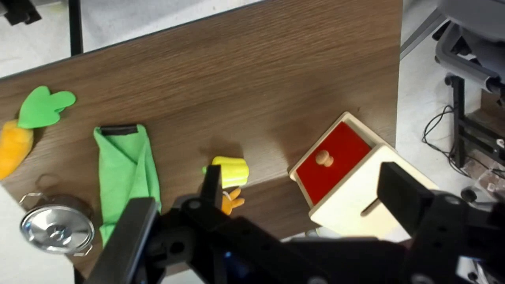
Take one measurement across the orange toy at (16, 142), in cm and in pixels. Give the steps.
Actual size ≈ 6.9 cm
Edge pixels: (16, 120), (16, 167)
Size in the image = 167 − 120 = 47 px
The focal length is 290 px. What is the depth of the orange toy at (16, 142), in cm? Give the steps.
Distance from the camera = focal length × actual size / size in the image = 290 × 6.9 / 47 = 42.6 cm
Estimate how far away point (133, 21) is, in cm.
96.1
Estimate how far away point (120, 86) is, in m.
0.397
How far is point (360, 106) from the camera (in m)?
0.474
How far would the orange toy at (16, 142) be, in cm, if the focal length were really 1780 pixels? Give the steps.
Distance from the camera = focal length × actual size / size in the image = 1780 × 6.9 / 47 = 261.3 cm
